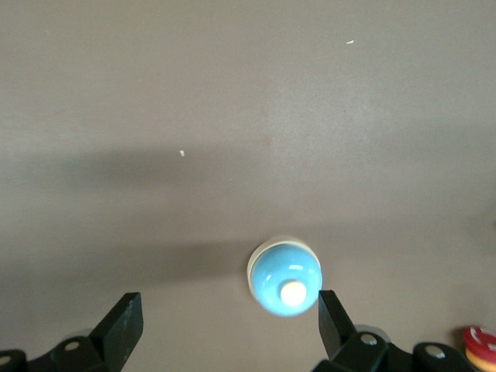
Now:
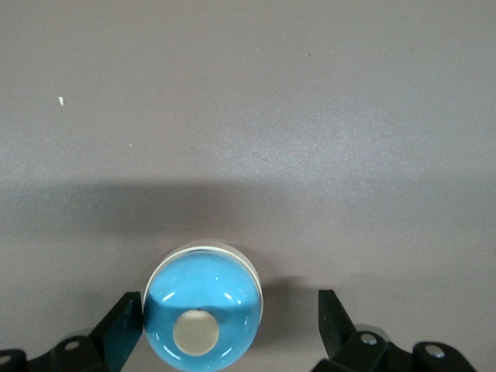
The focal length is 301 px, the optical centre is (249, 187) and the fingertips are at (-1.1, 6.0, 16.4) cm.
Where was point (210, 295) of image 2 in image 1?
[297, 272]
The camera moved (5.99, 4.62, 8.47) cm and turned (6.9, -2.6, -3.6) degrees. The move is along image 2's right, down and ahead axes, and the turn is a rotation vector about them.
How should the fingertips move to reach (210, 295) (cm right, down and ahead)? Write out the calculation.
Match in image 1: (297, 272)
Lens distortion: small
Without the rotation = (297, 272) rotated by (-6.9, 2.6, 3.6) degrees = (307, 317)
Disparity in x = 307 - 210 = 97 px
Pixels from centre = 307 - 249 = 58 px
Depth = (focal length * move right - pixels from centre * move ahead) / disparity = (301 * 5.99 - 58 * 8.47) / 97 = (1802.99 - 491.26) / 97 = 1311.73 / 97 = 13.5 cm
Right of the camera = (x - centre x) * depth / focal length = (210 - 249) * 13.5 / 301 = -1.7 cm
Down from the camera = (y - centre y) * depth / focal length = (295 - 187) * 13.5 / 301 = 4.8 cm
Offset = (right, down, depth) - fingertips = (-1.7, 4.8, 13.5) - (-1.1, 6.0, 16.4) = (-0.6, -1.2, -2.9) cm
Between the fingers? maybe
